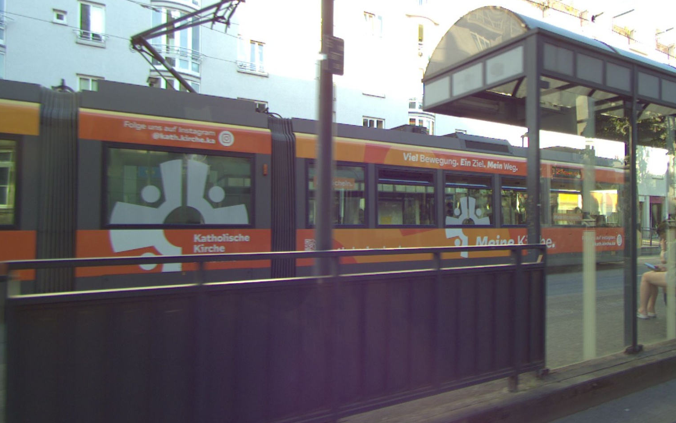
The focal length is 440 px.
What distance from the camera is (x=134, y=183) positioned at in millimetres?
6883

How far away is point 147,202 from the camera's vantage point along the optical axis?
696cm

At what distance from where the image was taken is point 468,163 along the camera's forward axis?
10178 mm

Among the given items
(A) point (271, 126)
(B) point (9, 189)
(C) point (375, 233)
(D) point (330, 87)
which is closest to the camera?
(D) point (330, 87)

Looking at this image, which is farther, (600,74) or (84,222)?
(84,222)

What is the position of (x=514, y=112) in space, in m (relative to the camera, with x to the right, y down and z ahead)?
(2.09, -1.12, 5.10)

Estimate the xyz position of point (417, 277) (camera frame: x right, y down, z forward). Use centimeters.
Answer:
(182, 143, 991)

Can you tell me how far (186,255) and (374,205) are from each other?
3.71m

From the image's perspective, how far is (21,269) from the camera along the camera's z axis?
20.4 ft

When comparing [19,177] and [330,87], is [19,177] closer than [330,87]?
No

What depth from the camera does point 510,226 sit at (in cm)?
1074

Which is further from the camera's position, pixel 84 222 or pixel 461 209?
pixel 461 209

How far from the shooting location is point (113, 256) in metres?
6.72

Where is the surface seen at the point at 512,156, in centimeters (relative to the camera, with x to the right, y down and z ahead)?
(440, -132, 1087)

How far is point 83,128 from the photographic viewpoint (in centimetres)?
660

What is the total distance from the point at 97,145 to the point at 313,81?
5525 millimetres

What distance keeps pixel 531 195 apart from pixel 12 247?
21.5 feet

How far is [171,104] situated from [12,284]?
3.35 m

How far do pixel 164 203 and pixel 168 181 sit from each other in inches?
13.4

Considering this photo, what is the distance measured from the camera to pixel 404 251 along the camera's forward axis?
9.23m

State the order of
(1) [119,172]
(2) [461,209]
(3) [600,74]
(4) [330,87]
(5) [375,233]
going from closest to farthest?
(4) [330,87] → (3) [600,74] → (1) [119,172] → (5) [375,233] → (2) [461,209]

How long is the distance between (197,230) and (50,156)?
7.42 feet

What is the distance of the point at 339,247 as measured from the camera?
92.3 inches
